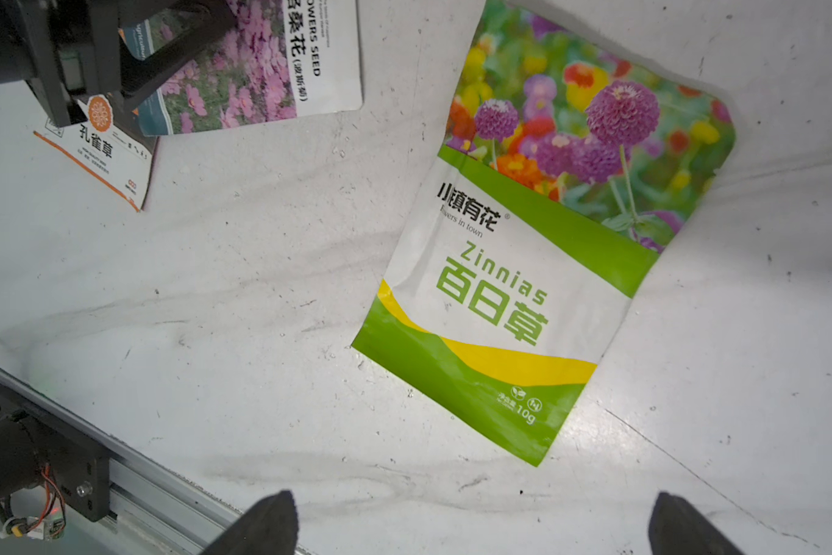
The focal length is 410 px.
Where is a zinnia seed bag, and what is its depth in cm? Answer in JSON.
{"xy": [583, 152], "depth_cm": 17.8}
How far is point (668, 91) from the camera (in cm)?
16.3
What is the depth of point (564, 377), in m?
0.200
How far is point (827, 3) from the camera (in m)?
0.149
